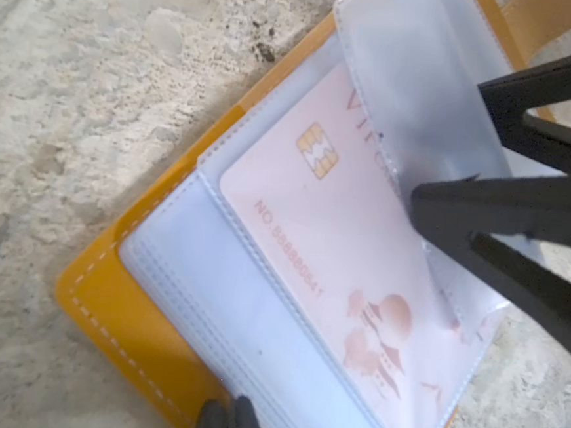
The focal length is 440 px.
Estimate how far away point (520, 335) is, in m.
0.150
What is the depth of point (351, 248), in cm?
11.5
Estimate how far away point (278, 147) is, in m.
0.110
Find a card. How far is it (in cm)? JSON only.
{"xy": [306, 189], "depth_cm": 11.1}
